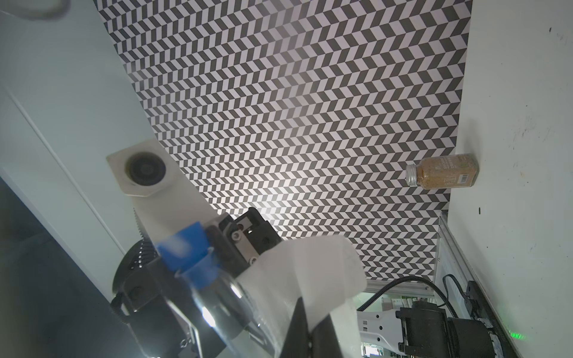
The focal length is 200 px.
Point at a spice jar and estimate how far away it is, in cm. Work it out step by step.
Position in the image: (443, 170)
Edges: (440, 156), (443, 188)
Apparent size = sqrt((443 - 440)^2 + (188 - 156)^2) = 32 px
Real size: about 6.0 cm
Depth = focal length * real size / apparent size = 200 * 6.0 / 32 = 37.5 cm
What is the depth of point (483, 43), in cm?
32.5
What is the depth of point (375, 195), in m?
0.621
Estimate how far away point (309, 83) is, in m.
0.522
